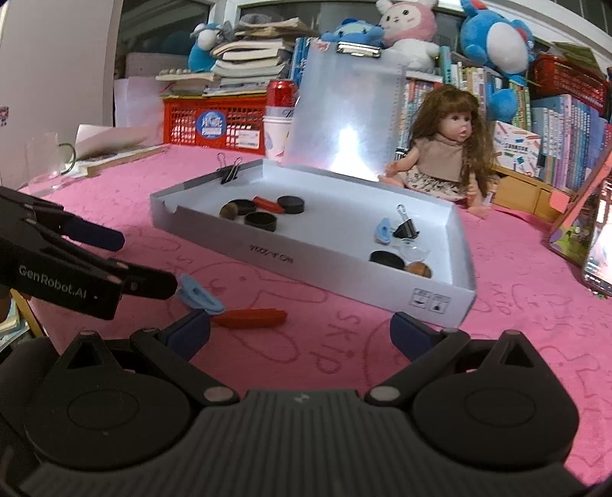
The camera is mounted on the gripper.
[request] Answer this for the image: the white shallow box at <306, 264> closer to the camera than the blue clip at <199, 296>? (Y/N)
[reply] N
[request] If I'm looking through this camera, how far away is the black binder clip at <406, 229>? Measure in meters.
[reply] 0.298
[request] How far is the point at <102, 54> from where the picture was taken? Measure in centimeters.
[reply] 45.2
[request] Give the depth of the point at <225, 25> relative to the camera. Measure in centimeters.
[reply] 62.4
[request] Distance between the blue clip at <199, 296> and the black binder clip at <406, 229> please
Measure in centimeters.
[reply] 22.5
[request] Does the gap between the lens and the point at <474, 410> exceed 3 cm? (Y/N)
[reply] Y
